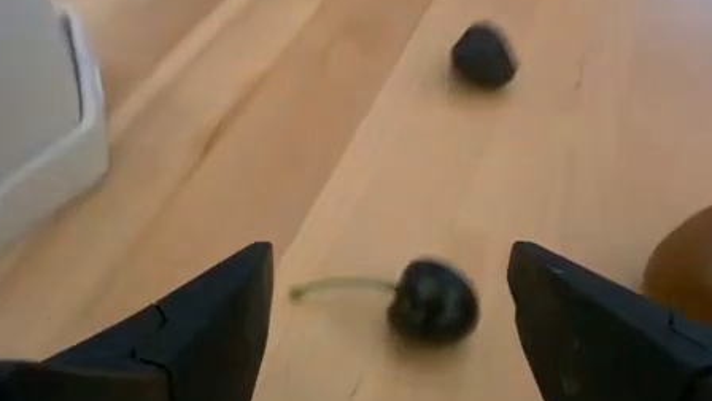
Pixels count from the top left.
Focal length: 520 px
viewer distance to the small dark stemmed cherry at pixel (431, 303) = 14.5 centimetres
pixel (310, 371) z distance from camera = 14.9 centimetres
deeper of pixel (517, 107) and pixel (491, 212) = Pixel (517, 107)
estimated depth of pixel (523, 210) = 18.2 centimetres
